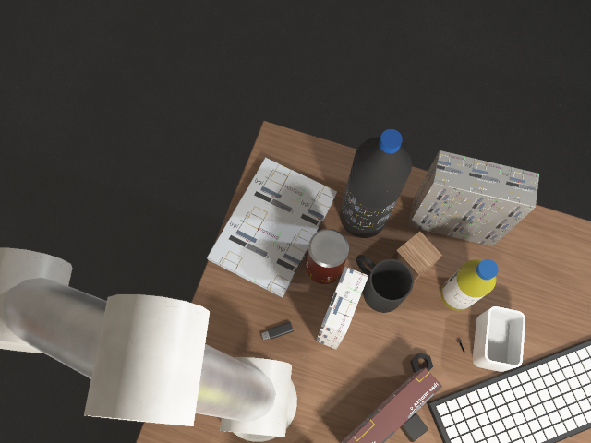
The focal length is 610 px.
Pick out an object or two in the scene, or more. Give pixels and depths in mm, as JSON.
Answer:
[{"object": "block", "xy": [414, 427], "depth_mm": 987}, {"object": "mug", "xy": [386, 283], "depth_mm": 1095}, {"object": "nut", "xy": [423, 357], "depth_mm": 1041}]

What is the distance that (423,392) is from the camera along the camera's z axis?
948mm

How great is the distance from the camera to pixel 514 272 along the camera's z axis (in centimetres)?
111.1

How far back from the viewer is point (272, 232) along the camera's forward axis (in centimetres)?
110.9

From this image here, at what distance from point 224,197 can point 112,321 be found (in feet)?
4.636

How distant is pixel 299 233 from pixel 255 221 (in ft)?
0.276

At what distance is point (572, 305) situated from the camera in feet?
3.584

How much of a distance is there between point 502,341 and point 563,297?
5.70 inches

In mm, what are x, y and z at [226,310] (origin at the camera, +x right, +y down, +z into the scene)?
(-121, 156, 1077)

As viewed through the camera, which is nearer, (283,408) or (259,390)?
(259,390)

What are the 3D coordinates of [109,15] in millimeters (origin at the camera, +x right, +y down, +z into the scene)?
(-653, -725, 2160)

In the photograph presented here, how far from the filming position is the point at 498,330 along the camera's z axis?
42.18 inches

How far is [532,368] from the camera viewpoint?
1037 mm

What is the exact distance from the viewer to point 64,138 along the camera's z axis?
1995mm

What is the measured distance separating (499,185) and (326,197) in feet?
1.047

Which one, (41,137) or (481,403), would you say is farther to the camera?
(41,137)

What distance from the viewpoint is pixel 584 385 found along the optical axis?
1032 mm
